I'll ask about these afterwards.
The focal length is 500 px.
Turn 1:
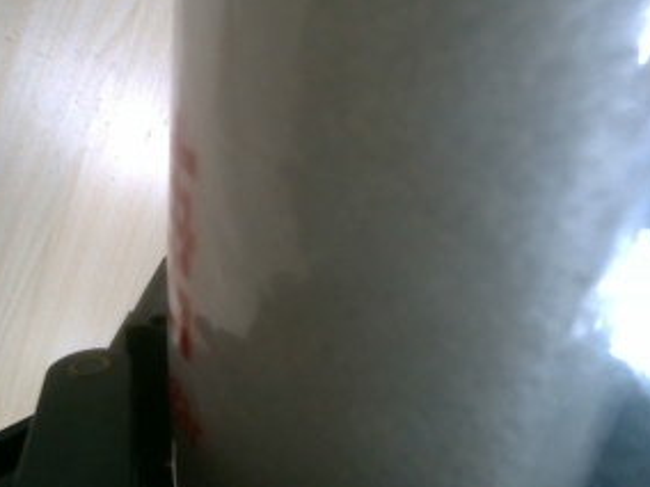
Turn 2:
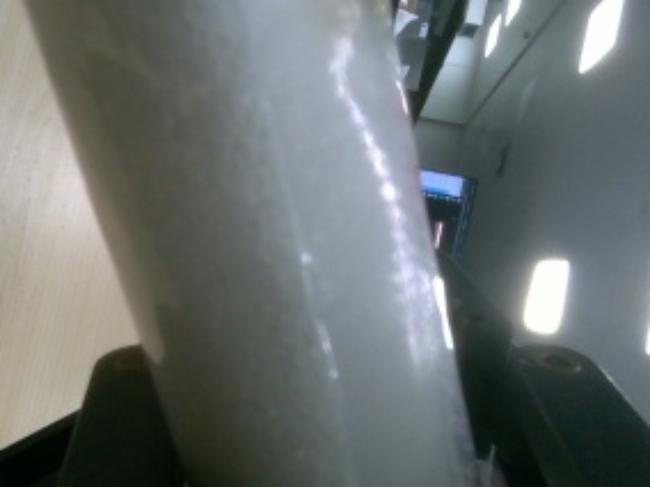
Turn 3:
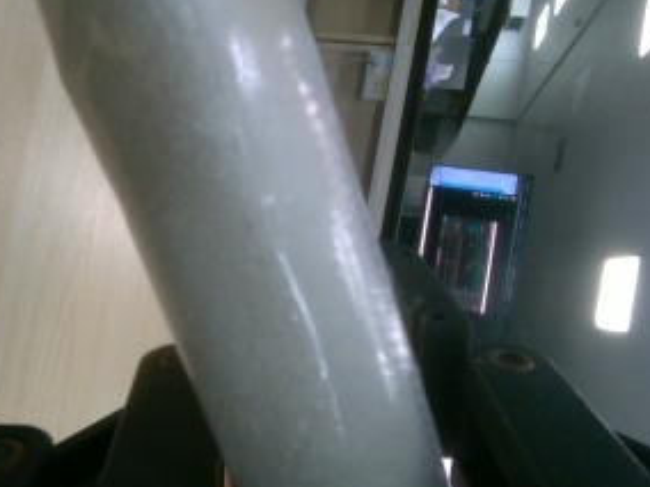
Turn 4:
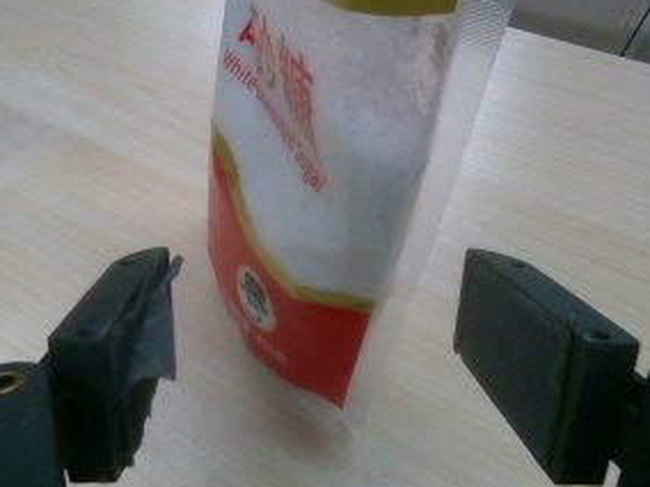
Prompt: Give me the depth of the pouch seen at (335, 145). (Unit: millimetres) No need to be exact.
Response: Approximately 103mm

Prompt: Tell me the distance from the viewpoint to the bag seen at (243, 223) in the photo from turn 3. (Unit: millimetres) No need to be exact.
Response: Approximately 51mm

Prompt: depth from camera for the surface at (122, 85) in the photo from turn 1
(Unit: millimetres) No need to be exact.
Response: Approximately 280mm

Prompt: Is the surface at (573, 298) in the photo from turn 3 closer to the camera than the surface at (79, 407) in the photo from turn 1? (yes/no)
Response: No

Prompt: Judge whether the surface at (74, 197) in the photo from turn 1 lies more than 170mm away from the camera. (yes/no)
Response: Yes

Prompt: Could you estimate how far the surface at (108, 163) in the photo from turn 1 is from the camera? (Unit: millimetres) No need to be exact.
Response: Approximately 292mm

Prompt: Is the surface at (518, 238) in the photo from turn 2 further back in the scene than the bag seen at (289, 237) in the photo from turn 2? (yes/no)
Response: Yes

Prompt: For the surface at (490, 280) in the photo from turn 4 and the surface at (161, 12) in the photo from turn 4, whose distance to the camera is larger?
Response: The surface at (161, 12) in the photo from turn 4

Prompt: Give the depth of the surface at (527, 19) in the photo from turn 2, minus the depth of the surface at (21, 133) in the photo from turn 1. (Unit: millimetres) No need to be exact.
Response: 3309mm

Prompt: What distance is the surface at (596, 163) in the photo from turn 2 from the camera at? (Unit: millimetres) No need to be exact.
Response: Approximately 2912mm

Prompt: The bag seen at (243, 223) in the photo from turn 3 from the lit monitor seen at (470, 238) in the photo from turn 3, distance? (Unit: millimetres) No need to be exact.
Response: Approximately 3124mm

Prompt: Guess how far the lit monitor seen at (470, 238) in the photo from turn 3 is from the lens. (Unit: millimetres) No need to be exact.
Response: Approximately 3056mm

